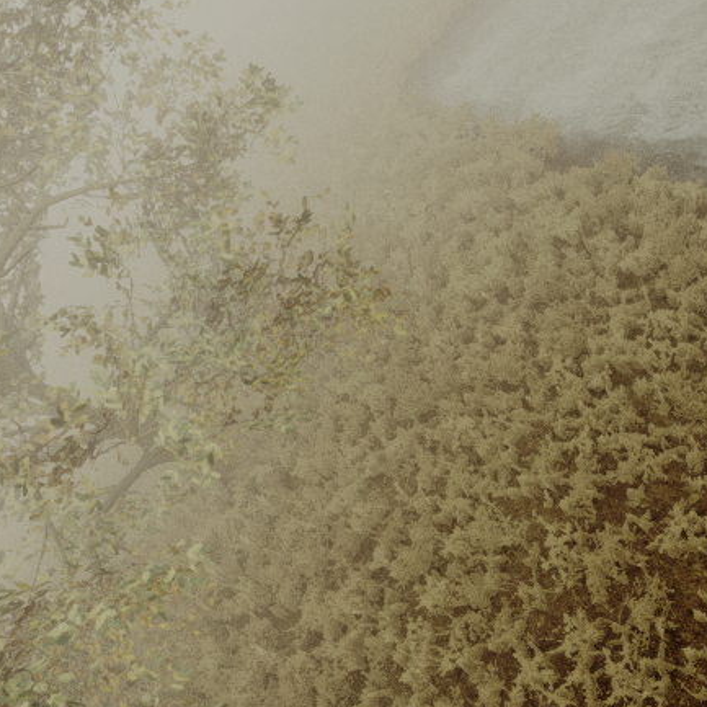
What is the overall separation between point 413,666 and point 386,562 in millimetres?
1432

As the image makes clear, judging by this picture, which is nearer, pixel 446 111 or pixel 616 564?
pixel 616 564

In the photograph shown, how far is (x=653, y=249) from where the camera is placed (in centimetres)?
756

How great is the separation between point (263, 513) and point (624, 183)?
8.67m

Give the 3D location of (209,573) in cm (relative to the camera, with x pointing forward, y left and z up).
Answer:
(945, 253, -392)

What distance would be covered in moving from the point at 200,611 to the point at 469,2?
20.0 metres

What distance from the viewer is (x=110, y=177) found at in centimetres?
1072

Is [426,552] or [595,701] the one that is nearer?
[595,701]

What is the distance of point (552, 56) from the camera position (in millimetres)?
13076

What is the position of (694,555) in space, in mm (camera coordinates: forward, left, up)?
(5398, -3673, -2173)

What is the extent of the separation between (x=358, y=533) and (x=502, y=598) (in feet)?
8.43

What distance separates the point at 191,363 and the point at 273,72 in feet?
86.6

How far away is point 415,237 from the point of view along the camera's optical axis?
39.3 ft

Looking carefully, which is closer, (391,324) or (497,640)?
(497,640)

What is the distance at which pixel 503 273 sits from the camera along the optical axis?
30.4 ft

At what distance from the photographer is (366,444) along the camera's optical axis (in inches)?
368

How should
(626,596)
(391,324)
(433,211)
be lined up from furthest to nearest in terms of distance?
(433,211) → (391,324) → (626,596)

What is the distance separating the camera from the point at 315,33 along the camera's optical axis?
2691 centimetres

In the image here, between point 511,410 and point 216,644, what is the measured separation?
6159 millimetres

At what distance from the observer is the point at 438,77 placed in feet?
53.9

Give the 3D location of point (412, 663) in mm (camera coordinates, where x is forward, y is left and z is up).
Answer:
(6419, -744, -3840)

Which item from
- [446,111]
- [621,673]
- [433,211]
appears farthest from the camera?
[446,111]

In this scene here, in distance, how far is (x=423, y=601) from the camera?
6.51 meters
